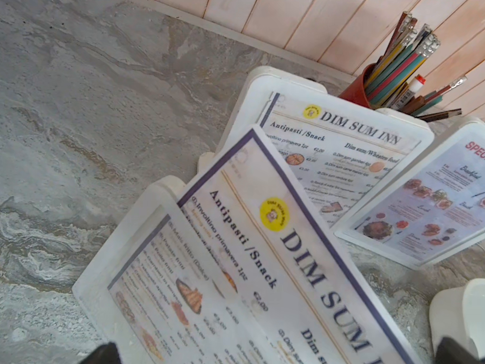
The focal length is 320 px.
**For a vector drawn from the SPECIAL MENU at column 455, row 196 to the red pencil cup at column 365, row 82 in image coordinates, does its horizontal component point right or left?**
left

**If the red pencil cup at column 365, row 82 tows the SPECIAL MENU at column 455, row 196 behind it, which way is the pair heading in the image, left or right?**
left

